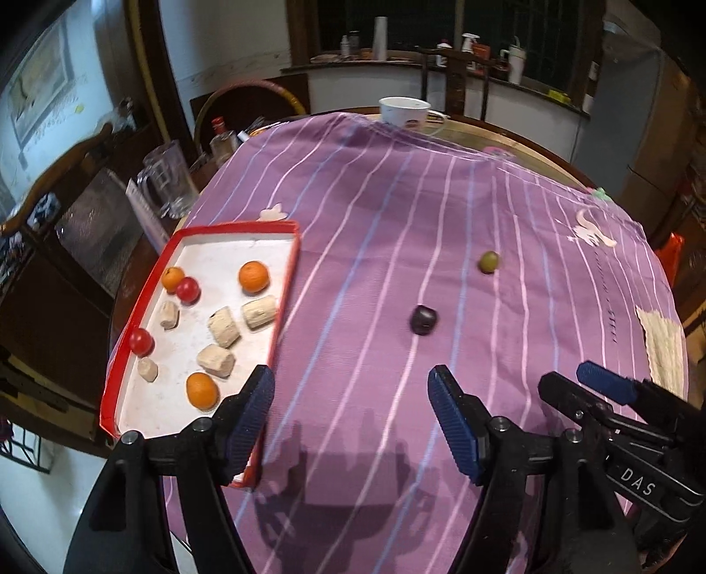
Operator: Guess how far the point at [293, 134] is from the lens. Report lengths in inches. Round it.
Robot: Its depth is about 17 in.
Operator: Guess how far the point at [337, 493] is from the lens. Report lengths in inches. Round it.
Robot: Its depth is about 7 in.
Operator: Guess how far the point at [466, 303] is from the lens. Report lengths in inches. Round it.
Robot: Its depth is about 11 in.
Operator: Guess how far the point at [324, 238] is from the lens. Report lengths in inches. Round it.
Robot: Its depth is about 14 in.
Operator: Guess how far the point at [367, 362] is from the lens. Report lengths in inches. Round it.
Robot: Its depth is about 10 in.
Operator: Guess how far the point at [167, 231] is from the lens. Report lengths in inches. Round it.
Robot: Its depth is about 17 in.
